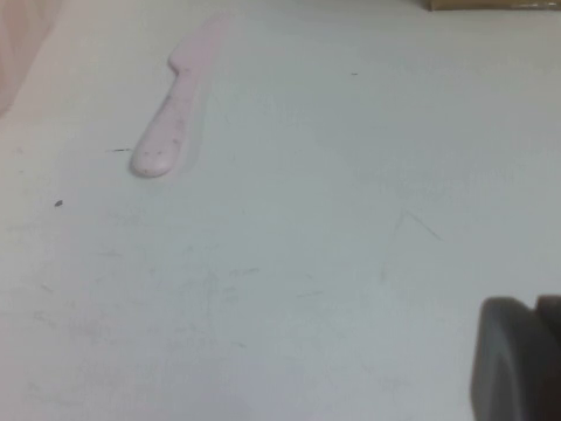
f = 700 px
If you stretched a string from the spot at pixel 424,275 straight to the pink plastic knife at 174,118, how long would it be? around 15.4 cm
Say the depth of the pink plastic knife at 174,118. around 36.0 cm
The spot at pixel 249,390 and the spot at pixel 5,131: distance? around 20.0 cm
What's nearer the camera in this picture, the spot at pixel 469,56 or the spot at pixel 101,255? the spot at pixel 101,255
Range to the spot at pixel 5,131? around 35.6 cm
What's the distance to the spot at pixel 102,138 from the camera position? around 35.0 cm
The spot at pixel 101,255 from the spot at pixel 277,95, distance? around 13.8 cm
